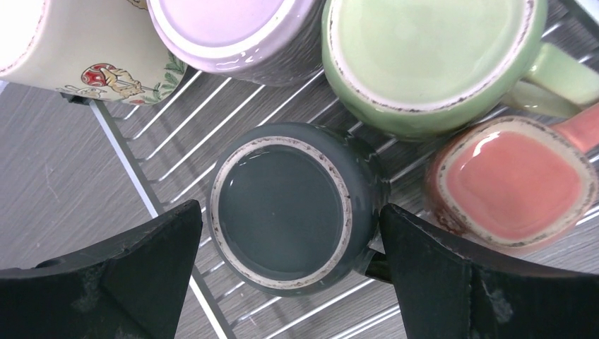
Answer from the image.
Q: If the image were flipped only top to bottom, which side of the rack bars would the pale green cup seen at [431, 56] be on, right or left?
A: right
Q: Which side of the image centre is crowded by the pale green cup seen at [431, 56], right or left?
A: right
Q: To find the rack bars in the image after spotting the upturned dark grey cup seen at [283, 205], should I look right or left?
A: left
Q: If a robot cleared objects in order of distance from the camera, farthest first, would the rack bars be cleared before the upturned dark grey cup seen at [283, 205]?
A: yes
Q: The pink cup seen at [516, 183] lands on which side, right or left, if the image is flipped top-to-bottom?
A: right
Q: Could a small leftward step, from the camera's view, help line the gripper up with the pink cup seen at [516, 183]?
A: no
